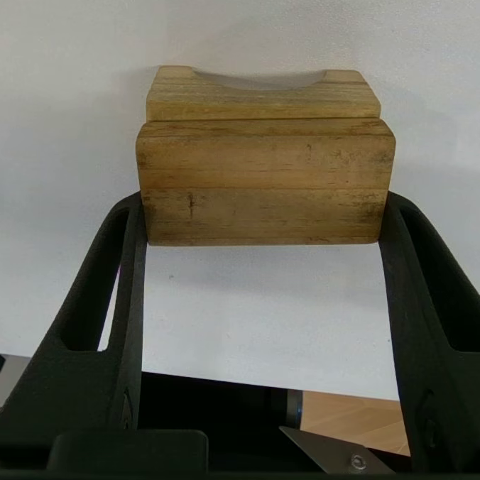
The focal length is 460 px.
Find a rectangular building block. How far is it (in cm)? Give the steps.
Pixel: (264, 182)
Opposite edges: (140, 183), (389, 180)
Size in the image = sqrt((389 - 140)^2 + (183 - 180)^2) = 249 px
True size: about 6.7 cm
Depth = focal length * true size / size in the image = 460 * 6.7 / 249 = 12.4 cm
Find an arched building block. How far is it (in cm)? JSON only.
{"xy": [263, 96], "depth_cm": 12.7}
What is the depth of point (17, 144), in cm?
14.6
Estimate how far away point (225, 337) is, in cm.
19.6
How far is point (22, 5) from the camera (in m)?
0.12
